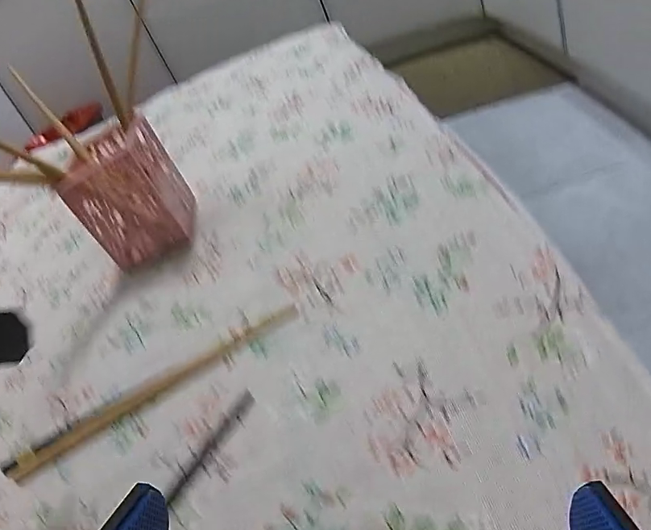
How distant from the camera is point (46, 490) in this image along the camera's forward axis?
0.261 m

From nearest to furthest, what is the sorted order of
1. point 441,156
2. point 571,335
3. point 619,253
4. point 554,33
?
point 571,335
point 441,156
point 619,253
point 554,33

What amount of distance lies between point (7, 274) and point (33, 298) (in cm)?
10.8

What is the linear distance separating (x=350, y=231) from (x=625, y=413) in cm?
19.9

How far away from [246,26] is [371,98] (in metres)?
0.815

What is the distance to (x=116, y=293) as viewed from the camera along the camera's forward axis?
379 millimetres

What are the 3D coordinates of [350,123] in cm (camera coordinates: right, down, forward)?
(2.0, -12.5, 42.3)

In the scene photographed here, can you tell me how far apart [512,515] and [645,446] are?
6.1cm

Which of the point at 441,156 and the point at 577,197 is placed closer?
the point at 441,156

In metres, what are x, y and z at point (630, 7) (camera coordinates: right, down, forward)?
(0.457, -0.434, 0.602)

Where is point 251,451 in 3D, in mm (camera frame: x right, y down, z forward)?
(-37, 89, 229)

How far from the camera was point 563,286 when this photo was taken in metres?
0.226

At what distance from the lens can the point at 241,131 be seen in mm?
495

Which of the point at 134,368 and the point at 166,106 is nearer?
the point at 134,368

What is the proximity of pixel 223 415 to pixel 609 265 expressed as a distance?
1.847ft

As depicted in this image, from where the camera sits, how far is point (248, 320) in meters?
0.295

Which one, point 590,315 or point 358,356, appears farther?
point 358,356

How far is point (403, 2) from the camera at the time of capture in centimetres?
112.2

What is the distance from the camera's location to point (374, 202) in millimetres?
329

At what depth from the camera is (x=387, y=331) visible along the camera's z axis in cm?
24.9

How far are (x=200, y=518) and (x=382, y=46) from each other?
1221mm

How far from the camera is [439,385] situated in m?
0.216

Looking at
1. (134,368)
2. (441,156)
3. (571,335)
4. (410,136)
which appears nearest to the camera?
(571,335)
